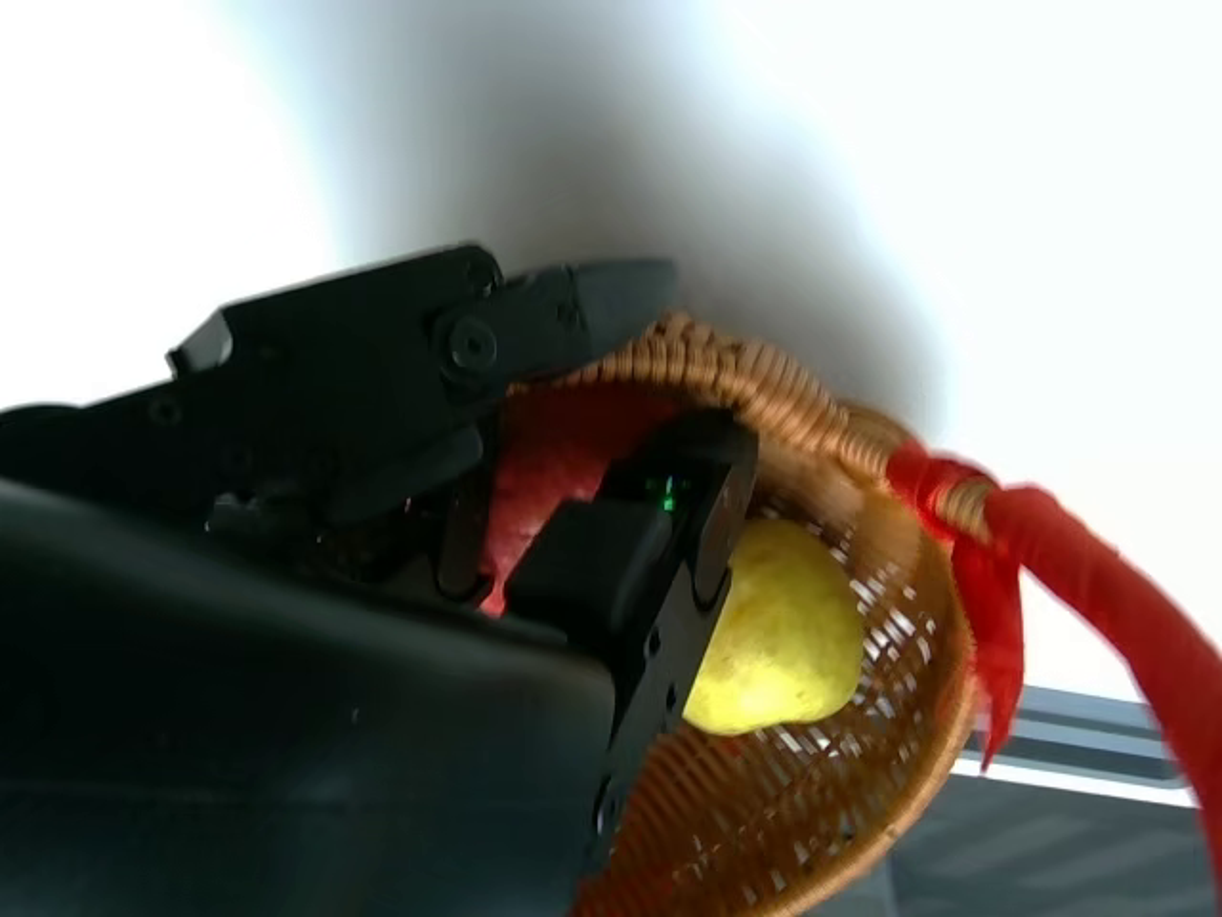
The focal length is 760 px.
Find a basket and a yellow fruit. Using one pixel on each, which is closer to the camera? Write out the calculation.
Basket: pixel (757, 822), depth ≈ 22.3 cm
Yellow fruit: pixel (783, 660), depth ≈ 17.8 cm
Compare the depths: 17.8 < 22.3
Closer: yellow fruit
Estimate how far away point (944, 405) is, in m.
0.24
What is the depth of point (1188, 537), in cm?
27.9
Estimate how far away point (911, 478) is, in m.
0.15
